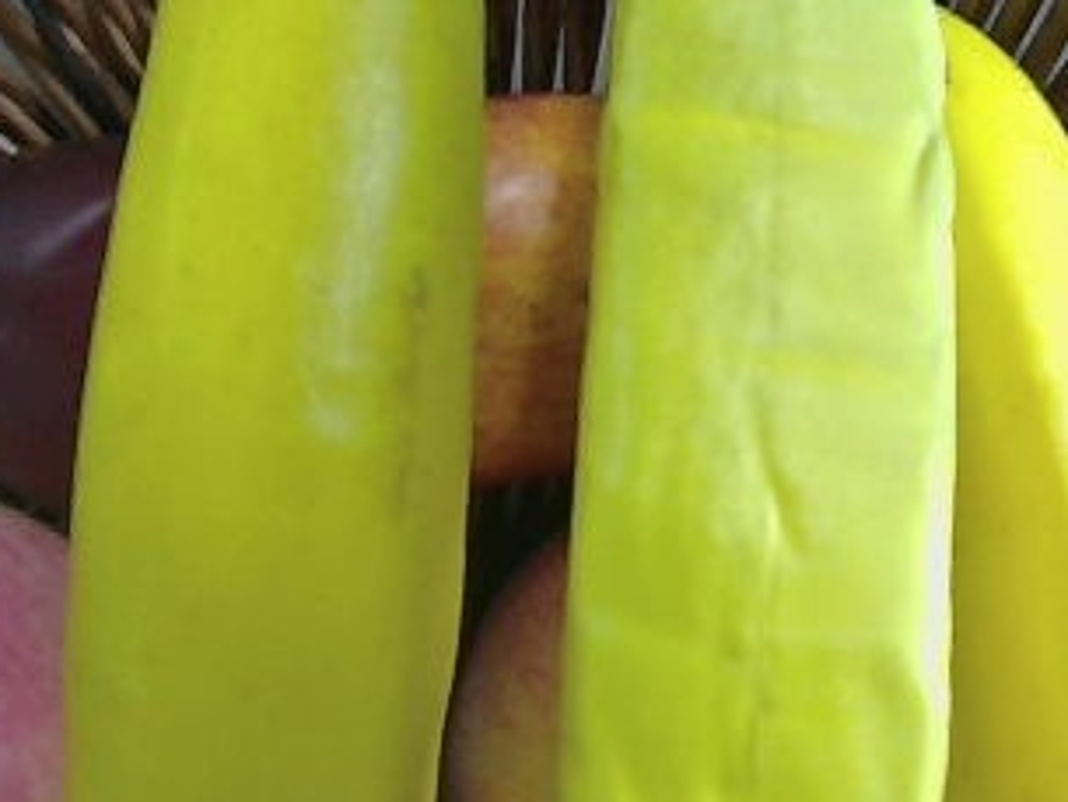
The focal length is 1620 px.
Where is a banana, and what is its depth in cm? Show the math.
Pixel: (267, 516)
Edges: (83, 431), (468, 454)
Size in pixels = √((468 - 83)² + (454 - 431)²) = 386 px
Actual size ≈ 3.8 cm
Distance from the camera = focal length × actual size / size in pixels = 1620 × 3.8 / 386 = 15.9 cm
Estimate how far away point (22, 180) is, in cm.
21.4
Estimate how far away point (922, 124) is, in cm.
13.1
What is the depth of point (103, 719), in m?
0.16
